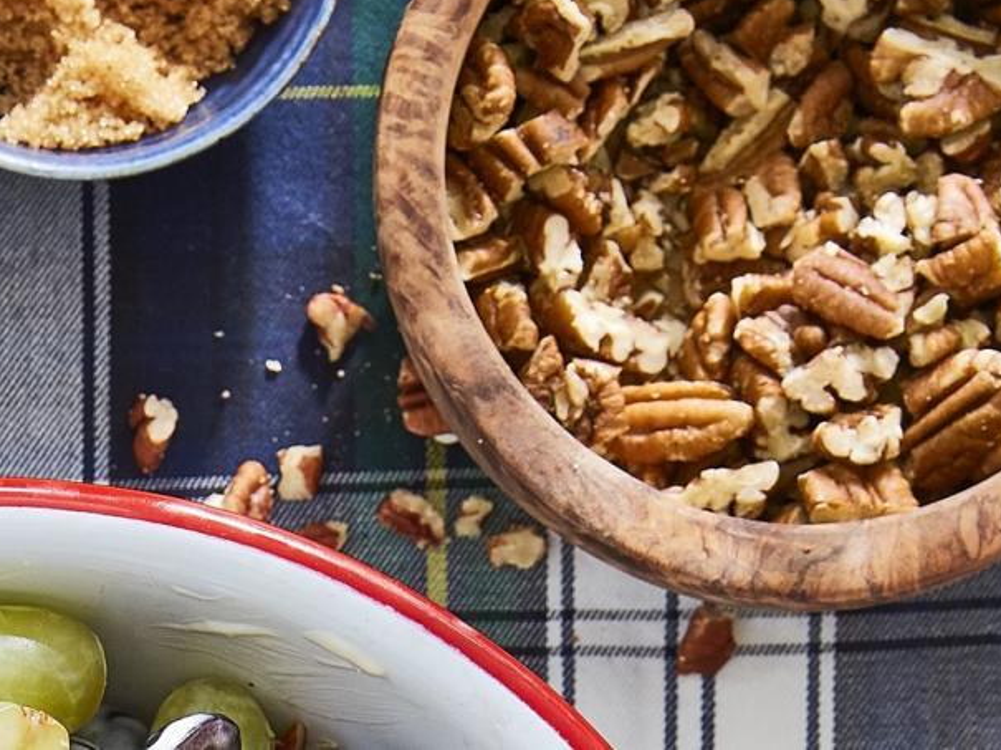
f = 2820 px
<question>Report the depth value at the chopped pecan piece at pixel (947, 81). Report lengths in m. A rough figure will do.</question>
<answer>0.49</answer>
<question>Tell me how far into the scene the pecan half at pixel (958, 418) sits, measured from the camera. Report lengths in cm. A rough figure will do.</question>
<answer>48</answer>
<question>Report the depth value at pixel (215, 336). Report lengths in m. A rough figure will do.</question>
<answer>0.52</answer>
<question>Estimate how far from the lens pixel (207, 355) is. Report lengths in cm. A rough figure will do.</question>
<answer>52</answer>
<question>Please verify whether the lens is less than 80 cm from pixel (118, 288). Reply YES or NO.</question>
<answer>YES.</answer>
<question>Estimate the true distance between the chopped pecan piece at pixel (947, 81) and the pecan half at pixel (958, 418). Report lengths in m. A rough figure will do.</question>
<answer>0.06</answer>
